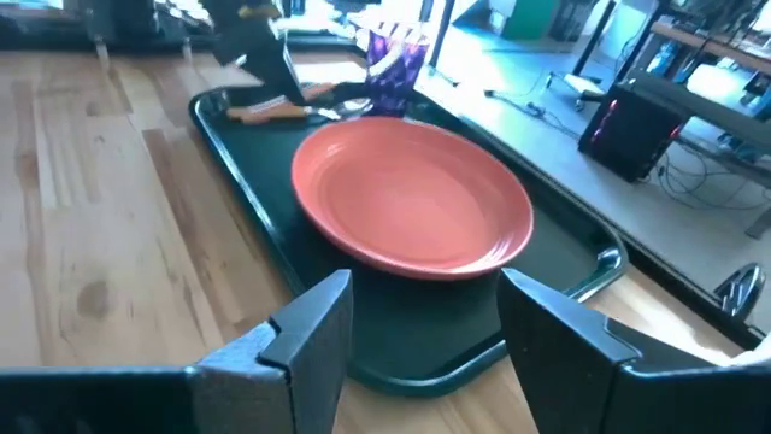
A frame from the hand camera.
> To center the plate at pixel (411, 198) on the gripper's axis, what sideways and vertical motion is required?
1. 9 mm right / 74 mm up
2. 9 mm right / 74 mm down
2
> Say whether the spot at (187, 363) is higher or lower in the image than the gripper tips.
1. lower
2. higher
1
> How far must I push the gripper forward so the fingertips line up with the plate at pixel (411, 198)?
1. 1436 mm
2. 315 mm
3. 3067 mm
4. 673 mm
2
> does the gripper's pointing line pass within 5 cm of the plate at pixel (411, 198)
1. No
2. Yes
1
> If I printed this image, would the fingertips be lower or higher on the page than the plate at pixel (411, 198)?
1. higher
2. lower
2
